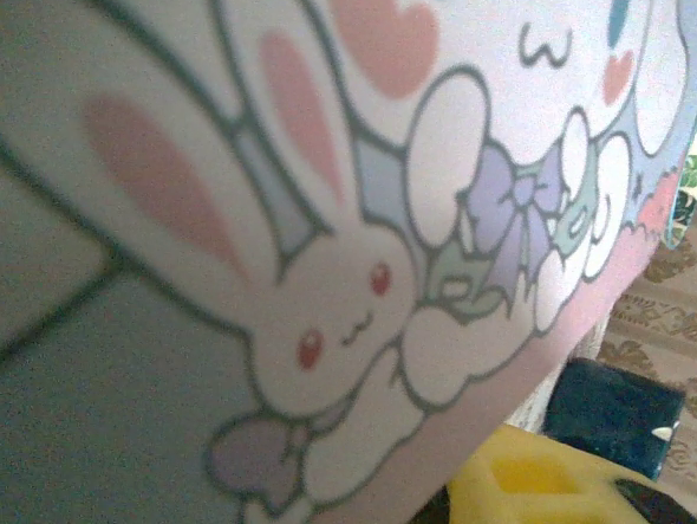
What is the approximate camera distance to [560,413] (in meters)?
0.39

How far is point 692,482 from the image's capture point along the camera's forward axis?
0.49 metres

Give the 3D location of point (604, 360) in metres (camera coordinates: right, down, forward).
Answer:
(0.307, 0.118, 0.550)

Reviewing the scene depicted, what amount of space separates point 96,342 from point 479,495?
53 millimetres

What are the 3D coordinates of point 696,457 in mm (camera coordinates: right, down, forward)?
(370, 207, 488)

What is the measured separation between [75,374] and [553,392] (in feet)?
1.40

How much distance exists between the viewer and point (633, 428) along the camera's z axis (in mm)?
351

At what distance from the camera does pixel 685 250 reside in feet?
1.66

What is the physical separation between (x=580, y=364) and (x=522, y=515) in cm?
38.8

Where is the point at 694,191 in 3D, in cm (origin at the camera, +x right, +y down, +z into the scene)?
(25.9, -5.3, 34.0)

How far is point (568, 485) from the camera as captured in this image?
0.06 m

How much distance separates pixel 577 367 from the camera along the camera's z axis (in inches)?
15.58

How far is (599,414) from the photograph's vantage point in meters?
0.37

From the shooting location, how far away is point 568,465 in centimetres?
6.5

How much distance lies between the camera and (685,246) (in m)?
0.51
